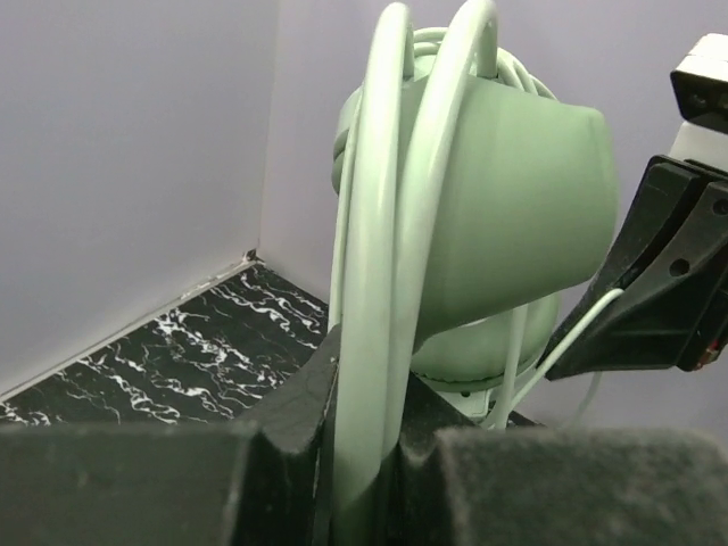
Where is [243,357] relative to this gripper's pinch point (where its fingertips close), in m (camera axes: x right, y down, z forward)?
(-0.198, 0.122, 0.670)

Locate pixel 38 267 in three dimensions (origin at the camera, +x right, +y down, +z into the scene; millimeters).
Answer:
(-450, -7, 677)

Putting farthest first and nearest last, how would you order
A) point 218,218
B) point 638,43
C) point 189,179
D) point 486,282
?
point 218,218
point 189,179
point 638,43
point 486,282

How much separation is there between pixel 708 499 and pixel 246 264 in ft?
3.410

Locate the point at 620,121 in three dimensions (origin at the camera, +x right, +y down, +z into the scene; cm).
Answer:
(31.1, -18.4, 58.9)

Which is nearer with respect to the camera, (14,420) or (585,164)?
(585,164)

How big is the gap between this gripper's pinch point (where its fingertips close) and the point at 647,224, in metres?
0.185

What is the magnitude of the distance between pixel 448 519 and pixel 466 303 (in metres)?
0.068

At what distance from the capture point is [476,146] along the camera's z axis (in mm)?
91

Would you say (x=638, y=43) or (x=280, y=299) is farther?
(x=280, y=299)

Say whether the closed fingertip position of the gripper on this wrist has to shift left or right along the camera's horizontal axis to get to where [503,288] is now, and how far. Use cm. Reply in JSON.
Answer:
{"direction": "right", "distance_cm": 2.9}

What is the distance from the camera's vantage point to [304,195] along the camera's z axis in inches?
37.36

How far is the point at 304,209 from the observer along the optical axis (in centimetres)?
96.3

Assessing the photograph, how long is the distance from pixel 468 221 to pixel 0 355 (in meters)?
0.796

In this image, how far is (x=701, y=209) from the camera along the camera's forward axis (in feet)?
0.762

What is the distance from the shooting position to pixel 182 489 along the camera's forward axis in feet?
0.103

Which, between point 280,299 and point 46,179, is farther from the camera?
point 280,299

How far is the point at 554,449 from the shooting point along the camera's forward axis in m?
0.033

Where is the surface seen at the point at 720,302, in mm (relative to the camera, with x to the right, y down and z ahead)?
(181, 15, 244)

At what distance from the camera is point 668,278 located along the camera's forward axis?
0.773ft

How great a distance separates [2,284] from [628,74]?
0.826 m

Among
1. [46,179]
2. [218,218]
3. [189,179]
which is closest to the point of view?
[46,179]

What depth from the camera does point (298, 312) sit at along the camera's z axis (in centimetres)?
93.6

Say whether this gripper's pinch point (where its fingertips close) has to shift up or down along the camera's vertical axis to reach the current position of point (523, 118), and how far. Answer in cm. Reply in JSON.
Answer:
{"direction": "up", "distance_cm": 5.0}

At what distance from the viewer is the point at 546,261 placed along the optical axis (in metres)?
0.098

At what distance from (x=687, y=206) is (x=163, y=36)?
0.692m

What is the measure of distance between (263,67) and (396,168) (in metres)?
0.876
